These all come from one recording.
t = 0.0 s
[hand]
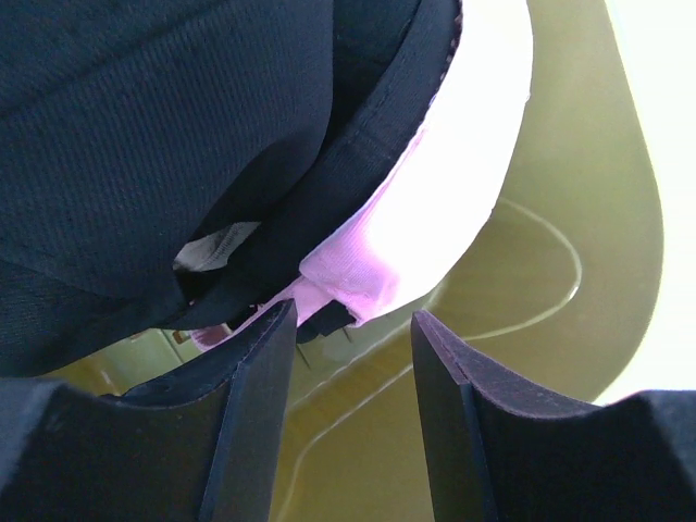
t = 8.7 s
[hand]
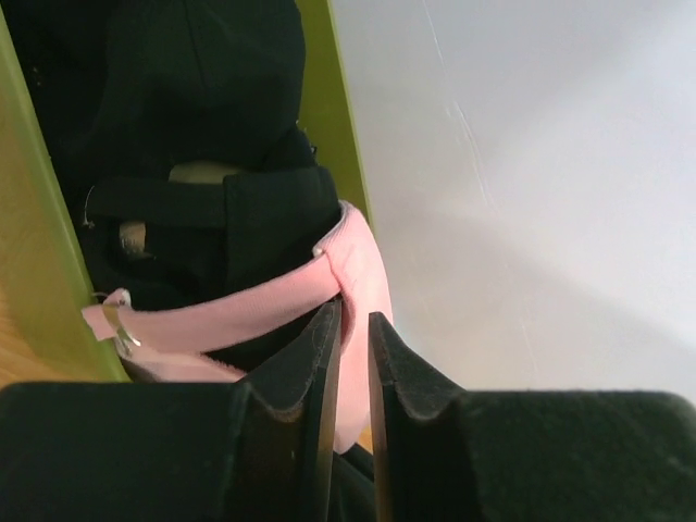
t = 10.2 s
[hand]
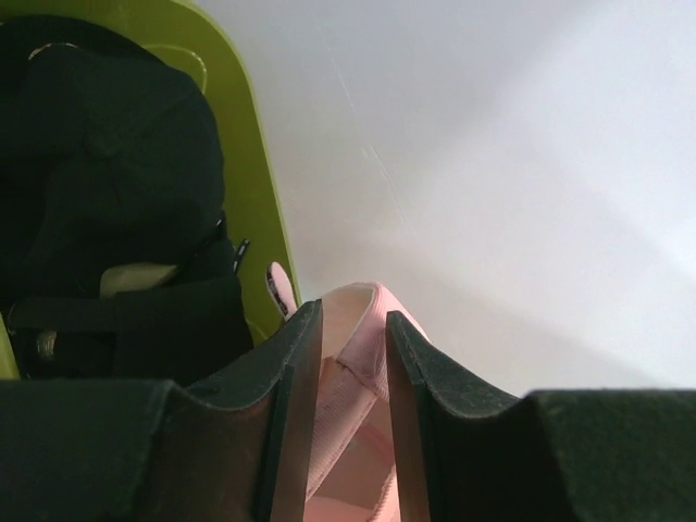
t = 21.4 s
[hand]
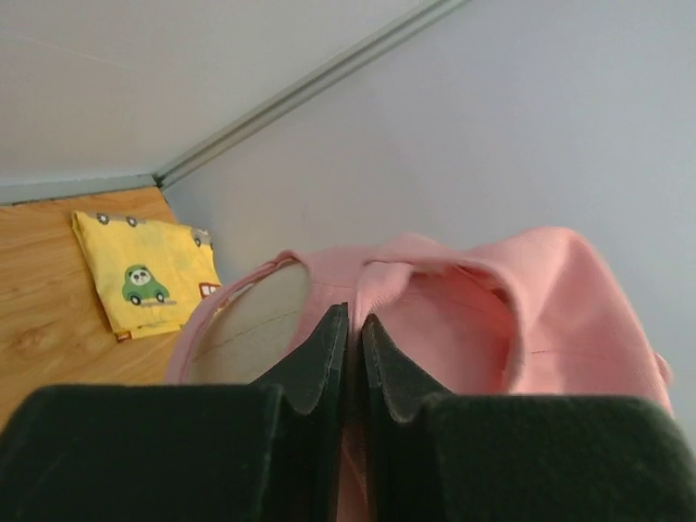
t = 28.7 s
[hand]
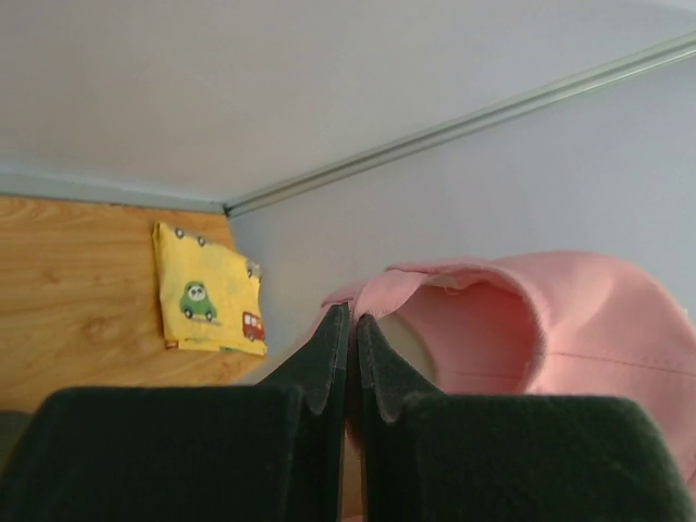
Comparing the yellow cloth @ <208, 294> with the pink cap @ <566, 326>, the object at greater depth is the yellow cloth.
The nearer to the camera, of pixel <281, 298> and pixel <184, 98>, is pixel <184, 98>.
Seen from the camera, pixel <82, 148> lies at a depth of 446 millimetres.
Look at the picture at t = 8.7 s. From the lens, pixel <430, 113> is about 481 millimetres away.
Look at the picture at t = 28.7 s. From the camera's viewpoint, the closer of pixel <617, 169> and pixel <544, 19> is pixel <544, 19>.
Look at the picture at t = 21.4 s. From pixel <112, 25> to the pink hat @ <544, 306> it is 383 millimetres.
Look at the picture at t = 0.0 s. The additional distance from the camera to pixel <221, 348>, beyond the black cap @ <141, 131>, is 35 millimetres.
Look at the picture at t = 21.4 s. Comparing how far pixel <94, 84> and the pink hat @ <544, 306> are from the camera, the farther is pixel <94, 84>.
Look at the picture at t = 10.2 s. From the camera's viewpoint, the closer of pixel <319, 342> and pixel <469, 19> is pixel <319, 342>.
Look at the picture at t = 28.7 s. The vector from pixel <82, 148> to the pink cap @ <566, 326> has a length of 489 millimetres.
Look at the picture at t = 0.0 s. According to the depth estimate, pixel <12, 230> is 63 millimetres from the camera.
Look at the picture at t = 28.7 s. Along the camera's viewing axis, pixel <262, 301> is 895 millimetres out.
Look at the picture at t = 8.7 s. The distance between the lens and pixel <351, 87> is 494 millimetres.
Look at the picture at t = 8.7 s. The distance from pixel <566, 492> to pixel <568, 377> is 781 millimetres.
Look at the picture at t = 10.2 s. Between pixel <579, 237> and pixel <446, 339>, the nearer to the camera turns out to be pixel <579, 237>.
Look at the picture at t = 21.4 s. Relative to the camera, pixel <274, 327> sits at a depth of 153 millimetres.
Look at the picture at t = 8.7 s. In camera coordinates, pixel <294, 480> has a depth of 62 millimetres.
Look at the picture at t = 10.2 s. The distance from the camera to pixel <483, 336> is 693 millimetres.
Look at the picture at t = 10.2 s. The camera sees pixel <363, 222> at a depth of 612 millimetres.
